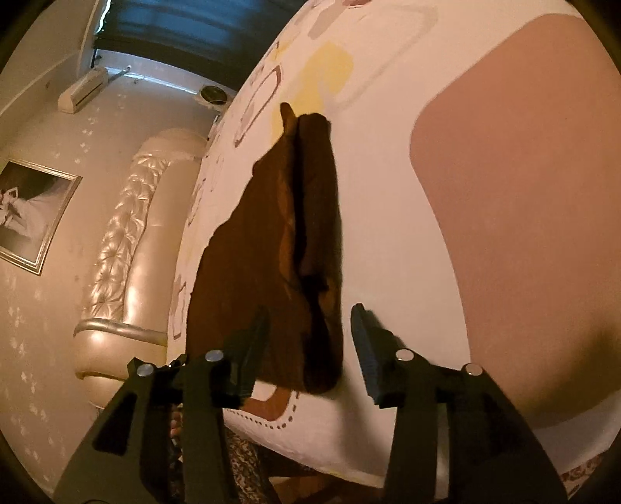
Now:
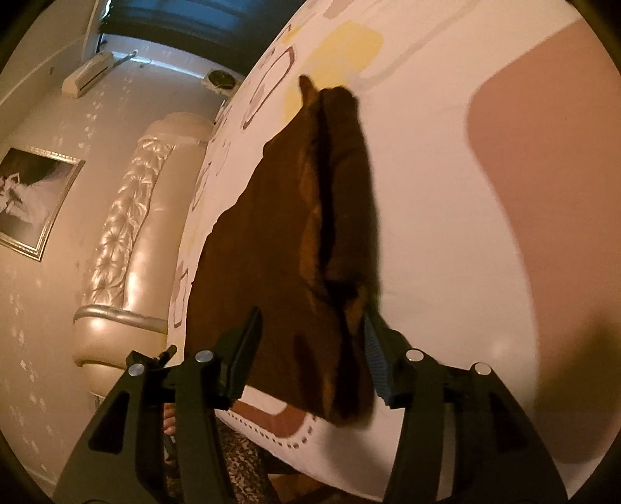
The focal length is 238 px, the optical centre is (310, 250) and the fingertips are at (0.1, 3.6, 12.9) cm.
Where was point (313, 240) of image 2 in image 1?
[288, 245]
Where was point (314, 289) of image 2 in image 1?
[290, 283]
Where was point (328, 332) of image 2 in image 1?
[302, 316]
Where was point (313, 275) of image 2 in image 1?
[289, 273]
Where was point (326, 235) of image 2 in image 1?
[299, 241]
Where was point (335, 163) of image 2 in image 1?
[308, 181]
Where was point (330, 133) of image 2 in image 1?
[303, 157]
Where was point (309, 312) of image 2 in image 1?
[287, 302]
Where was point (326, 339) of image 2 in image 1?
[300, 322]
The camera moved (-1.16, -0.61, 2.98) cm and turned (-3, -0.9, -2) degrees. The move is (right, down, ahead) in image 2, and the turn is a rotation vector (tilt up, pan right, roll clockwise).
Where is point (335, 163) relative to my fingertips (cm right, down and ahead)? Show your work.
Same point in image 1: (308, 181)
Lens distortion: small
Corrected for the turn = (308, 181) rotated by (3, 0.9, 2) degrees = (314, 167)
Disparity in x = 314 − 335 = -21 px
Pixels from centre = 314 − 310 = 4 px
Depth = (focal length × move right − pixels from centre × move ahead) / disparity = (238 × (-1.16) − 4 × 2.98) / (-21) = (-276.08 − 11.92) / (-21) = -288 / (-21) = 13.7 cm
Right of the camera ≈ 1.5 cm
Down from the camera ≈ -5.3 cm
Offset = (right, down, depth) − fingertips = (1.5, -5.3, 13.7) − (0.1, 3.6, 12.9) = (1.4, -8.9, 0.8) cm
If I closed now, would that point be between the fingertips? no
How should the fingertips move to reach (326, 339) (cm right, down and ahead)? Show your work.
Same point in image 1: (300, 322)
Lens distortion: small
Corrected for the turn = (300, 322) rotated by (3, 0.9, 2) degrees = (302, 308)
Disparity in y = 308 − 339 = -31 px
Pixels from centre = 308 − 250 = 58 px
Depth = (focal length × move down − pixels from centre × move ahead) / disparity = (238 × (-0.61) − 58 × 2.98) / (-31) = (-145.18 − 172.84) / (-31) = -318.02 / (-31) = 10.3 cm
Right of the camera ≈ 0.7 cm
Down from the camera ≈ 4.1 cm
Offset = (right, down, depth) − fingertips = (0.7, 4.1, 10.3) − (0.1, 3.6, 12.9) = (0.6, 0.5, -2.6) cm
If I closed now, would that point be between the fingertips? maybe
